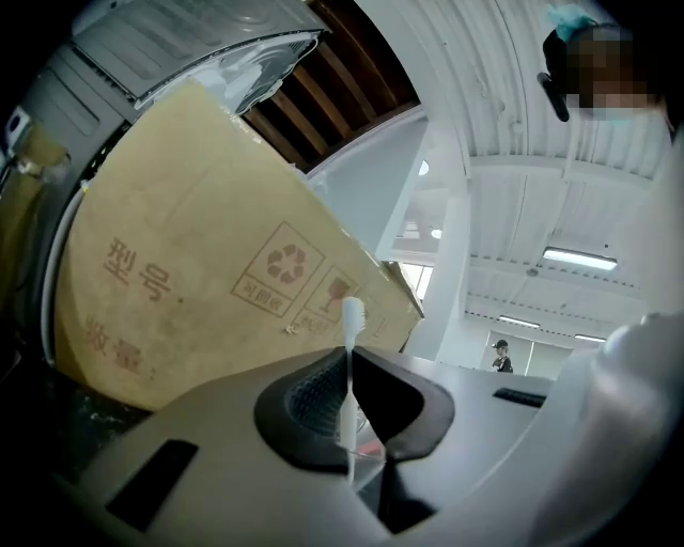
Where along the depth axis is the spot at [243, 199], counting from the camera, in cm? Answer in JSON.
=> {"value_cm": 10.1}
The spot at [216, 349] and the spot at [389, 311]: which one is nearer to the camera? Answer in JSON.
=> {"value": "spot at [216, 349]"}
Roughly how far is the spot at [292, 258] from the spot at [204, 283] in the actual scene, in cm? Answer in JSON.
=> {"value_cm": 7.2}
